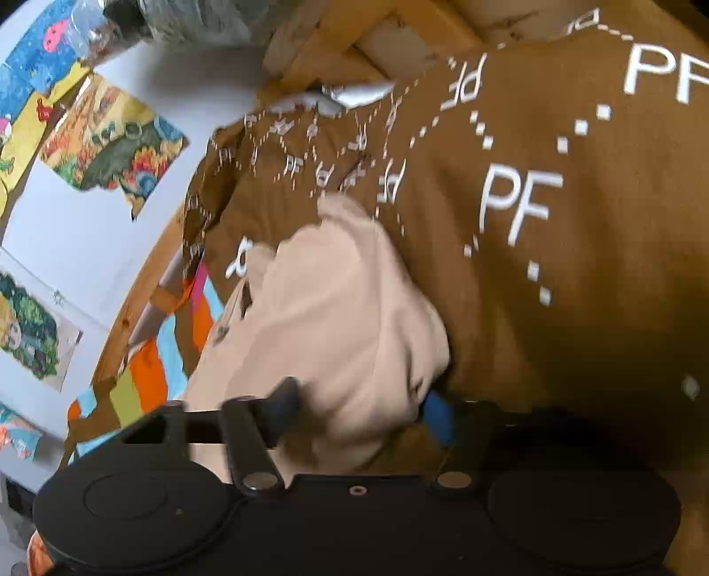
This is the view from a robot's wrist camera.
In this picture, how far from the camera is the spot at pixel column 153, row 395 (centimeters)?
Its depth is about 57.7 centimeters.
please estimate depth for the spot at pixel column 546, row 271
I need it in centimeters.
I'd estimate 9.0 centimeters.
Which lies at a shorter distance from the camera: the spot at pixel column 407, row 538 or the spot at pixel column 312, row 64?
The spot at pixel column 407, row 538, I think.
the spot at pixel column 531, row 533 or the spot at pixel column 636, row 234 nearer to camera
I'd say the spot at pixel column 531, row 533.
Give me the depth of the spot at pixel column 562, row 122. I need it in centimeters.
Roughly 8.0 centimeters from the viewpoint.
